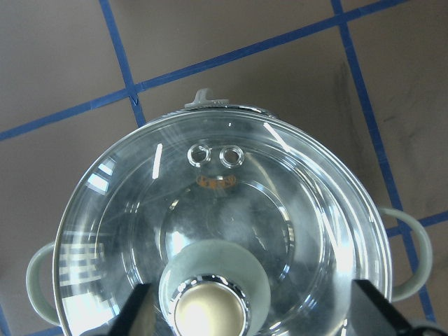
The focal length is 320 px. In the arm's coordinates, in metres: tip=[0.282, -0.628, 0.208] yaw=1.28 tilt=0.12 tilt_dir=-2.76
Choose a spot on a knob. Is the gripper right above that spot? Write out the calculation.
Knob: at (211, 311)
Where the gripper would land: (250, 268)
Offset right in the image ~ -0.020 m
Offset up in the image ~ -0.014 m
Image right, in the arm's axes = (cos(yaw), sin(yaw)) = (cos(1.28), sin(1.28)) = (0.287, 0.958)
Image up, in the arm's axes = (-sin(yaw), cos(yaw)) = (-0.958, 0.287)
Move = offset right * image right + offset up * image up = -0.020 * (0.287, 0.958) + (-0.014) * (-0.958, 0.287) = (0.008, -0.023) m
Goal = tip + move = (0.282, -0.628) + (0.008, -0.023) = (0.290, -0.651) m
Distance to move = sqrt(0.008**2 + (-0.023)**2) = 0.024 m
Lined up (within 0.02 m)? 0.024 >= 0.02, so no
